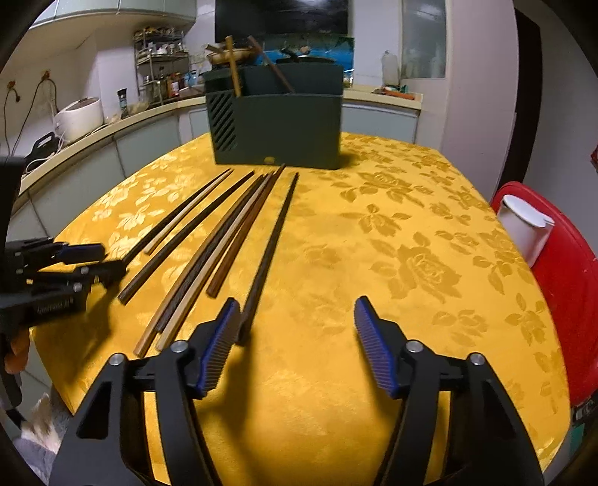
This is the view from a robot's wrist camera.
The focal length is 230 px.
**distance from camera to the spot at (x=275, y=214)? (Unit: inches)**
It's about 9.3 in away.

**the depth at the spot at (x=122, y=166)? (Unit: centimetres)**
The depth is 71.2 cm.

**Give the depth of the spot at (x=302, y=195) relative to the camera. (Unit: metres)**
Roughly 0.268 m from the viewpoint.

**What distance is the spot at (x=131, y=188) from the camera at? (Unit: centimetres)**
31.9 cm, roughly.

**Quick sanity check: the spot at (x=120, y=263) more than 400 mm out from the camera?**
no

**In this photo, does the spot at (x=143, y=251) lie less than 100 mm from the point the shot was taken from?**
no

